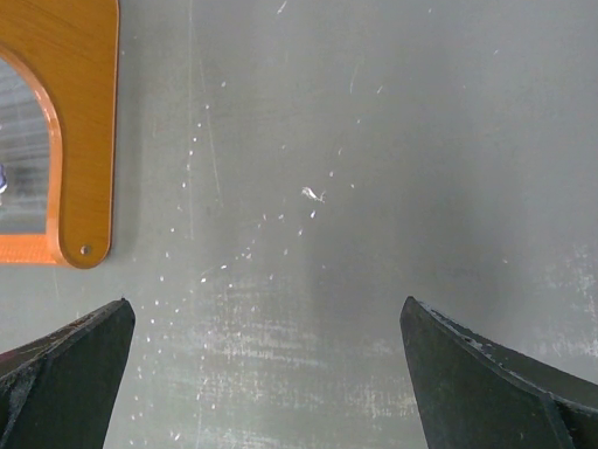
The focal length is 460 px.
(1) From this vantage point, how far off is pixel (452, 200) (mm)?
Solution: 212
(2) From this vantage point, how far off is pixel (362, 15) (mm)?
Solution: 237
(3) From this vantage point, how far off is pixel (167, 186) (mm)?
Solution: 279
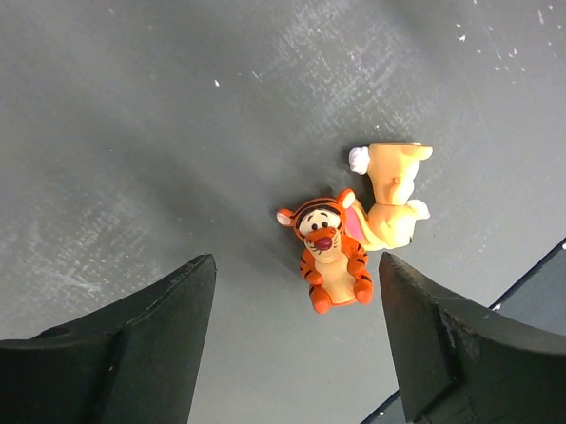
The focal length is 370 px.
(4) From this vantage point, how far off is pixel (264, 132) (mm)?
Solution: 159
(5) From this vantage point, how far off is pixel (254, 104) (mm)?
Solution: 155
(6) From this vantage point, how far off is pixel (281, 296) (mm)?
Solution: 183
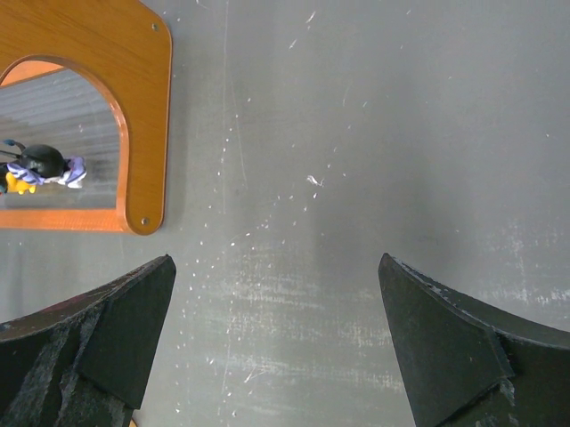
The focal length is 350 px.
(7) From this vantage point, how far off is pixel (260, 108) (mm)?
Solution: 269
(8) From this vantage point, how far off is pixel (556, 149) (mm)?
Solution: 185
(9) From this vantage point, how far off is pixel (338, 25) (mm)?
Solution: 244
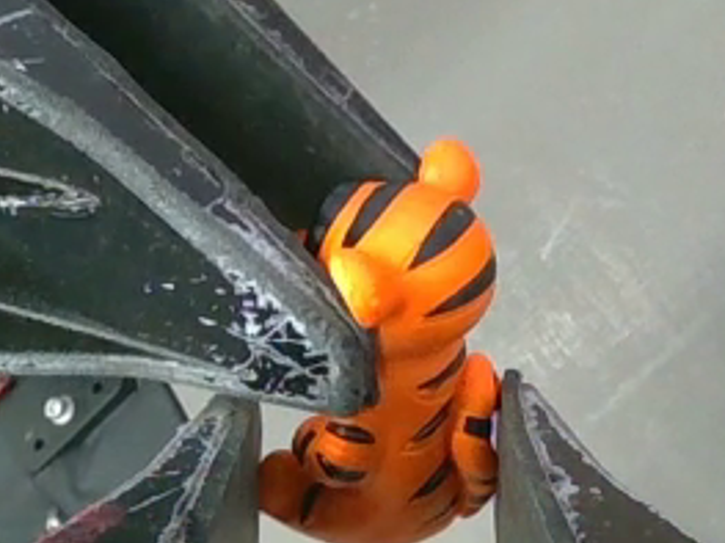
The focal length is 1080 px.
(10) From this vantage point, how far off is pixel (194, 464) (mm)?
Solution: 119
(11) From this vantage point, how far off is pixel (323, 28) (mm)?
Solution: 532
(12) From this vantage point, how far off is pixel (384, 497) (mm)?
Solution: 103
